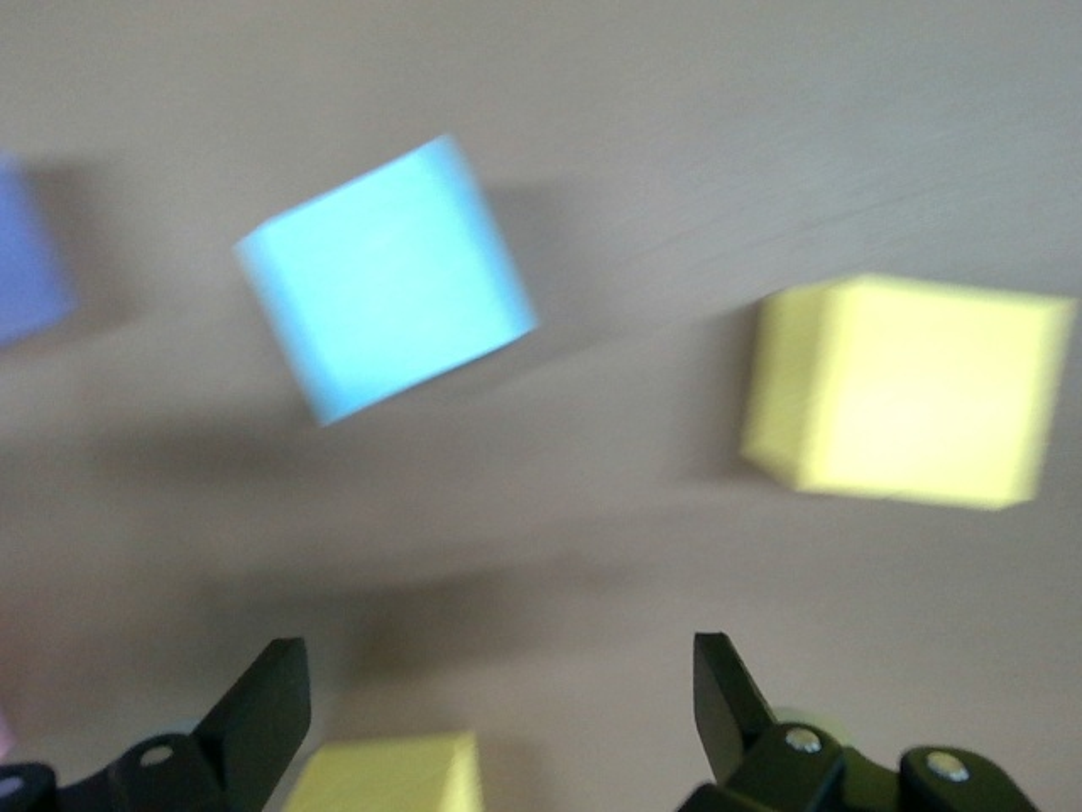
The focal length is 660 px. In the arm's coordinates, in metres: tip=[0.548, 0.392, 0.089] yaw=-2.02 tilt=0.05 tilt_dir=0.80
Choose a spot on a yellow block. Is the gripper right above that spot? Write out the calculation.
Yellow block: at (426, 773)
Where the gripper would land: (525, 539)
Error right in the picture ≈ -0.035 m
Error up in the picture ≈ -0.079 m
Picture right, in the arm's axes = (cos(yaw), sin(yaw)) = (cos(-2.02), sin(-2.02)) = (-0.434, -0.901)
Picture up, in the arm's axes = (-sin(yaw), cos(yaw)) = (0.901, -0.434)
Move = error right × picture right + error up × picture up = -0.035 × (-0.434, -0.901) + (-0.079) × (0.901, -0.434) = (-0.056, 0.066) m
Goal = tip + move = (0.548, 0.392) + (-0.056, 0.066) = (0.492, 0.458) m
Length of the move = √((-0.056)² + 0.066²) = 0.087 m
Lined up (within 0.02 m)? 0.087 ≥ 0.02, so no
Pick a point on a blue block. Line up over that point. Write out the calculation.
Blue block: at (384, 279)
Where the gripper would land: (525, 539)
Error right in the picture ≈ -0.035 m
Error up in the picture ≈ 0.094 m
Picture right, in the arm's axes = (cos(yaw), sin(yaw)) = (cos(-2.02), sin(-2.02)) = (-0.434, -0.901)
Picture up, in the arm's axes = (-sin(yaw), cos(yaw)) = (0.901, -0.434)
Move = error right × picture right + error up × picture up = -0.035 × (-0.434, -0.901) + 0.094 × (0.901, -0.434) = (0.100, -0.009) m
Goal = tip + move = (0.548, 0.392) + (0.100, -0.009) = (0.648, 0.383) m
Length of the move = √(0.100² + (-0.009)²) = 0.100 m
Already lined up (within 0.02 m)? 0.100 ≥ 0.02, so no
